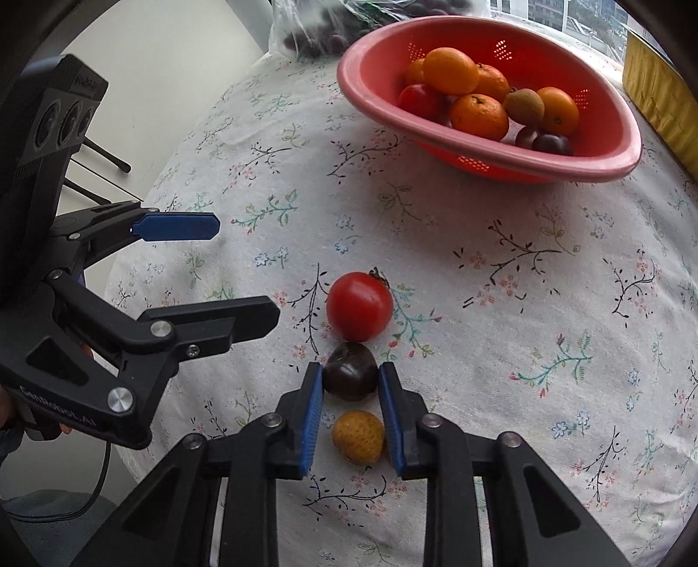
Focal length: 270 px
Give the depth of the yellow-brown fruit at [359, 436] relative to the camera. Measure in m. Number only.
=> 0.106
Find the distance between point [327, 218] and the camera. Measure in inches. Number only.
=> 6.2
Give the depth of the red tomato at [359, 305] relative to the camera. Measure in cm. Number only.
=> 11.6
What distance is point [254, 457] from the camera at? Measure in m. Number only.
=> 0.062
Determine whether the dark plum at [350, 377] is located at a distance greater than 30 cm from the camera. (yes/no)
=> No.
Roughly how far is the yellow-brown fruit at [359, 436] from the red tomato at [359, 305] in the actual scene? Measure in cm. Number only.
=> 5.8
